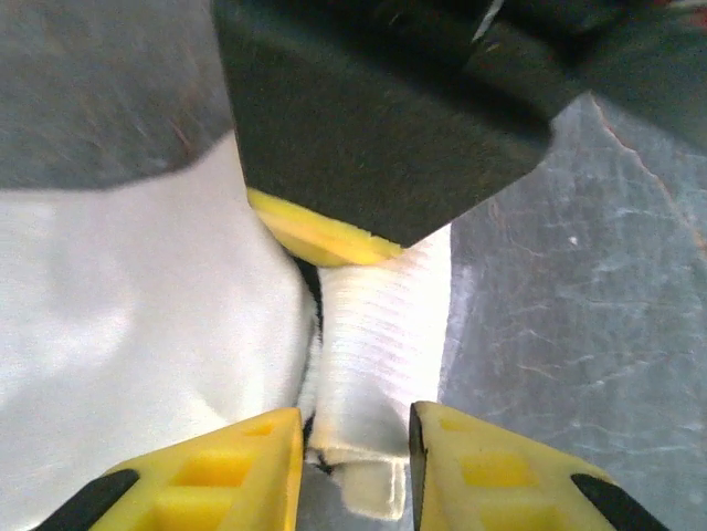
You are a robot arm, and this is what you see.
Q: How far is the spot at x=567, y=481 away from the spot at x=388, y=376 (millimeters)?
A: That's roughly 46 mm.
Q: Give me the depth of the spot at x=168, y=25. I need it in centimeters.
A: I'd say 13.8 cm.
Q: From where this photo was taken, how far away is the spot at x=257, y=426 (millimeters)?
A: Looks like 82 mm.
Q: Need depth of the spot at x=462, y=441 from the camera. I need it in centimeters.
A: Maybe 7.2 cm.
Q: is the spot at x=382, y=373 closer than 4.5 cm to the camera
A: no
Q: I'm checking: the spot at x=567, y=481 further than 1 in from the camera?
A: yes
